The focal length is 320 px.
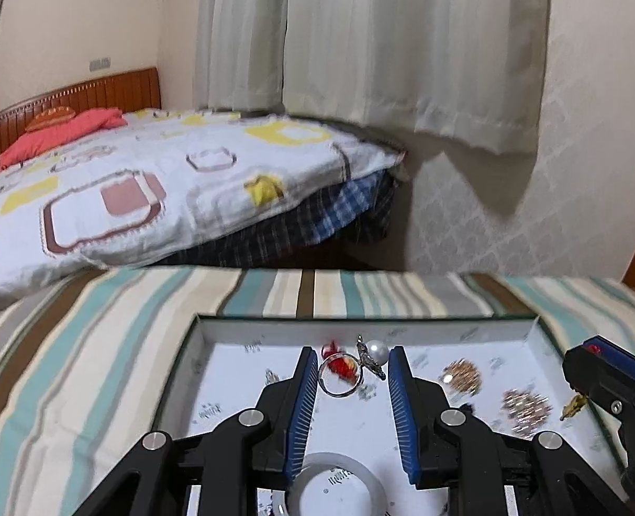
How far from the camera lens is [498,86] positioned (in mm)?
549

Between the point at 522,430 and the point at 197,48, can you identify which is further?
the point at 197,48

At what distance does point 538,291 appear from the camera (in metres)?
0.38

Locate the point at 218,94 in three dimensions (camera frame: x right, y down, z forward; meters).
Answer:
(-0.458, -0.726, 1.264)

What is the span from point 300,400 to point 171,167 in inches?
27.35

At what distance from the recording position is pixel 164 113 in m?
1.78

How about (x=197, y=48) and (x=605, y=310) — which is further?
(x=197, y=48)

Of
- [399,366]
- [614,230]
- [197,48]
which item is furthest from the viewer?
[197,48]

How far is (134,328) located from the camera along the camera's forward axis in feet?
0.95

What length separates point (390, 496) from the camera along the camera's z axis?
162mm

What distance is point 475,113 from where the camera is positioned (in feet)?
2.07

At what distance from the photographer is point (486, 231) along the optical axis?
80.4 centimetres

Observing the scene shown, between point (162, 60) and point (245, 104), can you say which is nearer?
point (245, 104)

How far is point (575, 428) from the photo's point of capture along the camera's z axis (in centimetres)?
17.8

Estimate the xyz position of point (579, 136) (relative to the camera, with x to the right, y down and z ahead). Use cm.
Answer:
(59.7, -30.1, 52.7)

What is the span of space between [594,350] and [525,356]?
0.19 m

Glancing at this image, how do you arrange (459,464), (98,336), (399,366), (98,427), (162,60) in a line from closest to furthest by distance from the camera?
(459,464)
(399,366)
(98,427)
(98,336)
(162,60)

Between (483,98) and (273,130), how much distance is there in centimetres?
58.8

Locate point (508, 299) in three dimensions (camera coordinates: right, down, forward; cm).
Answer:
(23.2, 4.9, 34.4)

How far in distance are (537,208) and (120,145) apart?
1296 millimetres

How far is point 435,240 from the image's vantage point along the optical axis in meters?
0.94

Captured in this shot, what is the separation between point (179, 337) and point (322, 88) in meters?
0.89

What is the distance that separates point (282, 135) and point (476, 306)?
0.73 m
